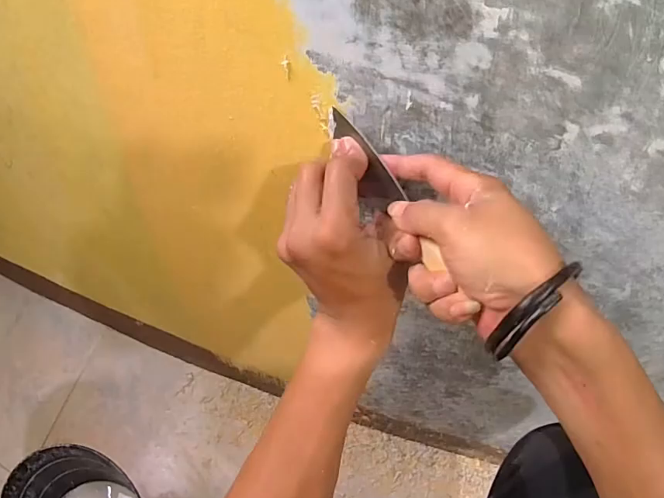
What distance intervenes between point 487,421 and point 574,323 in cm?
49.6

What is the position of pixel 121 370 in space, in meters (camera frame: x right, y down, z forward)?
(-0.413, 0.233, 0.847)

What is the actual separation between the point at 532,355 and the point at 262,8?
0.26 meters

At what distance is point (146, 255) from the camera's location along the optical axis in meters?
0.62

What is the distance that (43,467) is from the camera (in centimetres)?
53.3

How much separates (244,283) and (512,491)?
0.39 m

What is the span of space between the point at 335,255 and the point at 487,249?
97 mm

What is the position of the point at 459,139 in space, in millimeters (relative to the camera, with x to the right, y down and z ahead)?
(85, -74, 309)

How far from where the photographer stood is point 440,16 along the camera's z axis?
9.71 inches

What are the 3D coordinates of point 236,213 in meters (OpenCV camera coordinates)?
(-0.095, -0.035, 0.470)

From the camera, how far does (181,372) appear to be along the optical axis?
85.8 centimetres

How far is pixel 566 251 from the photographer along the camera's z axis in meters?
0.34

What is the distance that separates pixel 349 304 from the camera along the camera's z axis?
0.31 m

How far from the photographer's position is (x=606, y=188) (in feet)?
0.94

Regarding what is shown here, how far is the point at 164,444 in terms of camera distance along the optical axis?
0.77 m

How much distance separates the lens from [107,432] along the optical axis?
0.77m
